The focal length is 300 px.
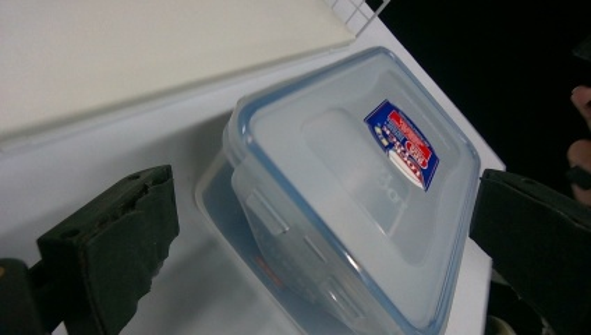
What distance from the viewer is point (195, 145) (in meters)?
0.179

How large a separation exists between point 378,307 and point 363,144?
0.075 metres

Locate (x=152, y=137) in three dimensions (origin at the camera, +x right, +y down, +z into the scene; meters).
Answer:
(-0.079, -0.017, 0.166)

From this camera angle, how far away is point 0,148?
4.91 inches

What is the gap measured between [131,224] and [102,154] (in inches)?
3.89

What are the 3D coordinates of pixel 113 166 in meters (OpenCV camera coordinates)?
(-0.089, 0.000, 0.147)

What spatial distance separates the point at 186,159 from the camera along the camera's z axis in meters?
0.171

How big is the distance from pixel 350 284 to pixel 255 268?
6.0 centimetres

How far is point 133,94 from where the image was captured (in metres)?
0.160

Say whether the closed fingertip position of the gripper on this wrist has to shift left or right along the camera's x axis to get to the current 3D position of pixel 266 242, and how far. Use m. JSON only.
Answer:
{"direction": "left", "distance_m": 0.021}

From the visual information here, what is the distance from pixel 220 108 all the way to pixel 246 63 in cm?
4.6

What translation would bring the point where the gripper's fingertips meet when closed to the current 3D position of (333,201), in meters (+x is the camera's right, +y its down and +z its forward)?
(0.006, 0.006, 0.009)

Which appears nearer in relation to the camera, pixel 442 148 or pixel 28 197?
pixel 28 197

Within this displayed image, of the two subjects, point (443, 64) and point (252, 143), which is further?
point (443, 64)

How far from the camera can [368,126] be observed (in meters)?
0.162

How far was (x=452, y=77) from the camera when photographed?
578mm

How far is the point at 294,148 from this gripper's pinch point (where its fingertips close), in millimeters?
21

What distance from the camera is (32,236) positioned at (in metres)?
0.117

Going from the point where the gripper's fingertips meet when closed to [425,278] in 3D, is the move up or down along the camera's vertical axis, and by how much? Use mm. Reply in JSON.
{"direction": "down", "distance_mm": 41}

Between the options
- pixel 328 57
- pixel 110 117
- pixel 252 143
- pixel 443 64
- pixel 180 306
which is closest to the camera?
pixel 252 143

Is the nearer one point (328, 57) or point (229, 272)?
point (229, 272)

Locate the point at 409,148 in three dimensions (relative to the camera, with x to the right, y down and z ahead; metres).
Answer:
(0.066, -0.011, 0.175)

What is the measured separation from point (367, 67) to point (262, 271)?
143 millimetres

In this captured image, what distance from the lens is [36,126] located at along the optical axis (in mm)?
129

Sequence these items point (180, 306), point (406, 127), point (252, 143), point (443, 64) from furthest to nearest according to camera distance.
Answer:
point (443, 64) > point (406, 127) > point (180, 306) > point (252, 143)

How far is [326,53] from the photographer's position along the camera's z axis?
32.7 centimetres

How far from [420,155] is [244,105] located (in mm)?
111
